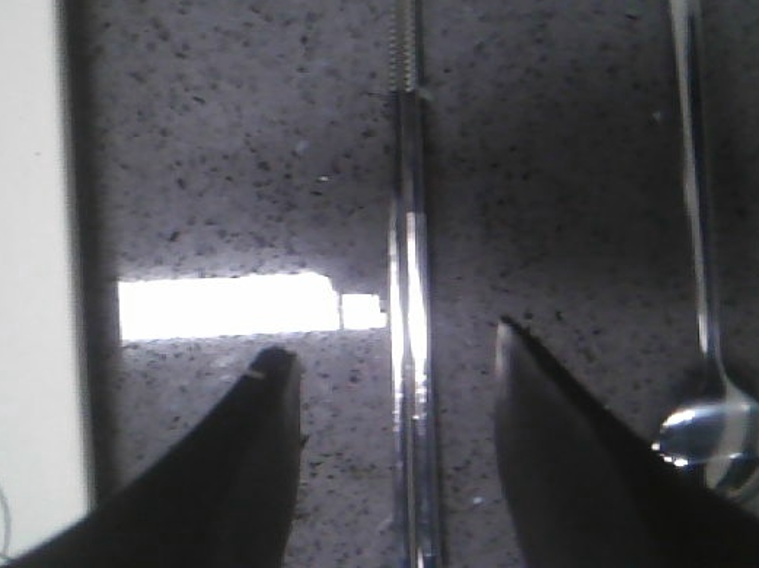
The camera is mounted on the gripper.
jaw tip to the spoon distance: 141 mm
